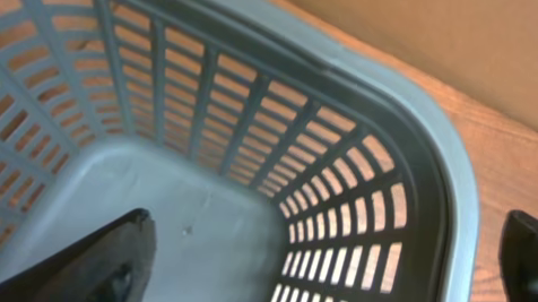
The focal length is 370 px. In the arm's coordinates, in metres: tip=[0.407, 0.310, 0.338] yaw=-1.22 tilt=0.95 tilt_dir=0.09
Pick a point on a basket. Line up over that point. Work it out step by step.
Basket: at (158, 97)
Spot straight below the gripper: (214, 265)
Offset right in the picture ≈ -0.068 m
Offset up in the picture ≈ 0.117 m
Picture right, in the arm's axes = (cos(yaw), sin(yaw)) = (cos(-1.22), sin(-1.22)) = (0.344, -0.939)
Picture up, in the arm's axes = (-sin(yaw), cos(yaw)) = (0.939, 0.344)
Move = offset right · picture right + offset up · picture up = -0.068 · (0.344, -0.939) + 0.117 · (0.939, 0.344) = (0.086, 0.104) m
New position = tip + move = (0.407, 0.310) + (0.086, 0.104) = (0.493, 0.414) m
Distance to move = √(0.086² + 0.104²) = 0.135 m
Lined up to begin with (within 0.02 m)? 0.135 ≥ 0.02, so no
